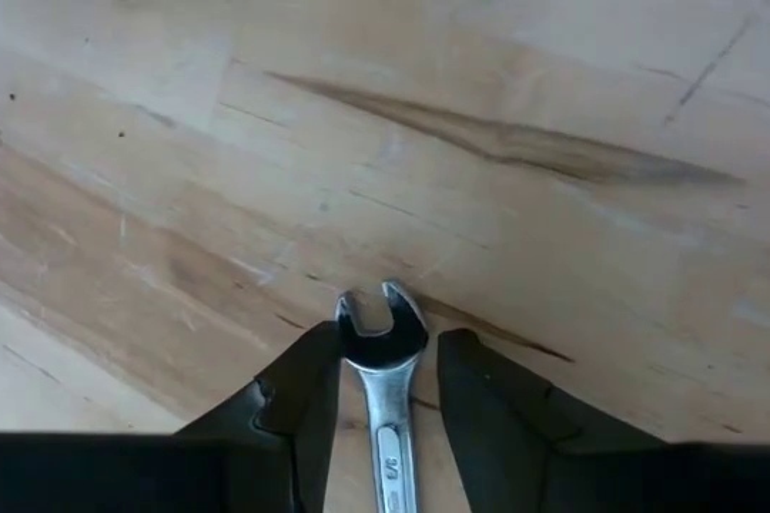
**How far is the silver wrench from where the fingertips are? Answer in inches. Return JSON.**
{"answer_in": 0.4}

